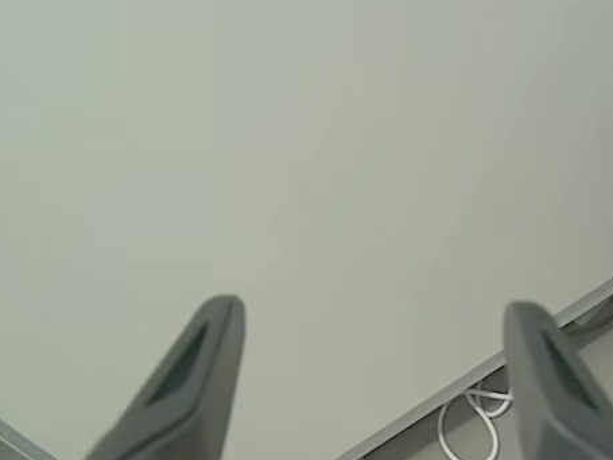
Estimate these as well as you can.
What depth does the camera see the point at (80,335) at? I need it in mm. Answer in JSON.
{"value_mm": 846}

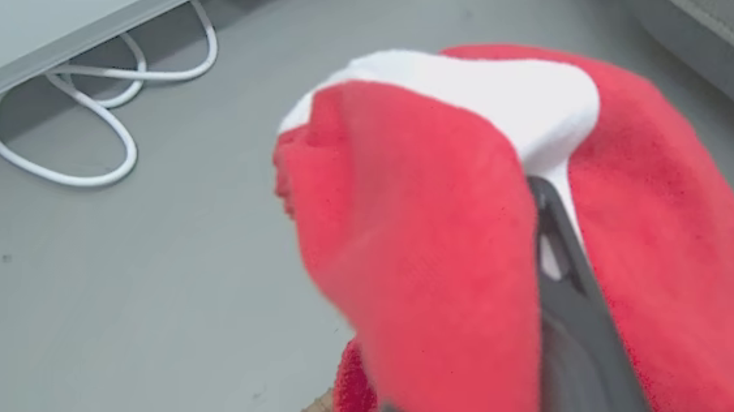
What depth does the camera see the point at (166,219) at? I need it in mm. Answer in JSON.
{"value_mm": 535}

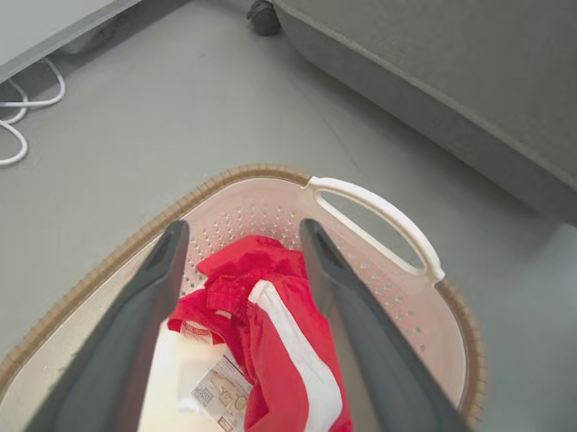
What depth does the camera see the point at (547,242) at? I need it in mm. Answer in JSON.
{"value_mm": 406}

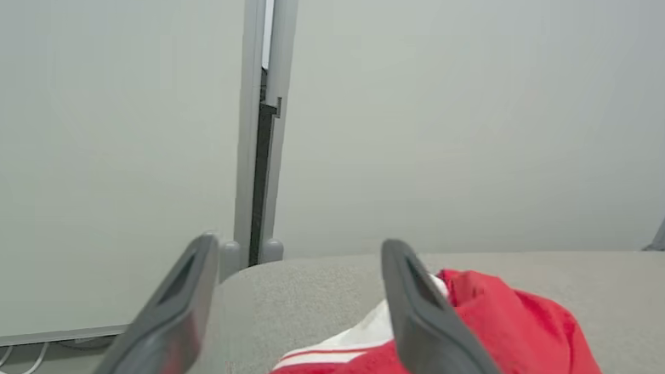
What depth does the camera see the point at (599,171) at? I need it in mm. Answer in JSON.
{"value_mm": 987}

